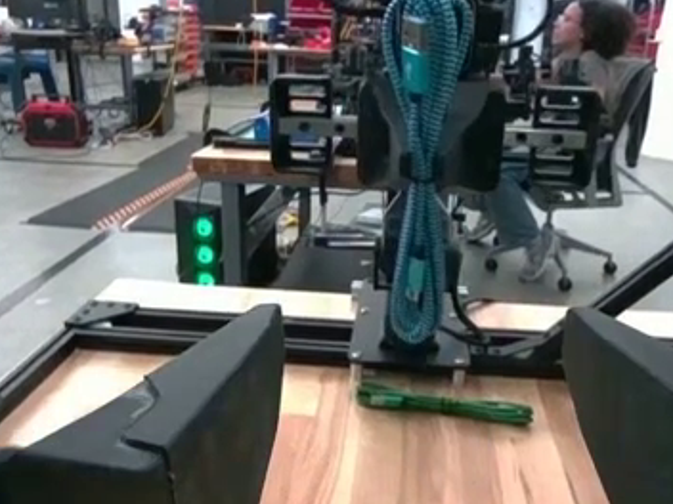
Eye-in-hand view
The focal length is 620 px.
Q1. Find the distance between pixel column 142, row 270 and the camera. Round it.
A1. About 300 centimetres.

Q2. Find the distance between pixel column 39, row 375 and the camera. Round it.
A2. About 65 centimetres.

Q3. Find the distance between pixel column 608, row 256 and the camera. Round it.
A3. About 310 centimetres.

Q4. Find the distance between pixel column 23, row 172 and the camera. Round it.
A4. About 460 centimetres.

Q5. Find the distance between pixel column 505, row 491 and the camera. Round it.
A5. About 50 centimetres.

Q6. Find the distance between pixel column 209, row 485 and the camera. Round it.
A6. About 7 centimetres.

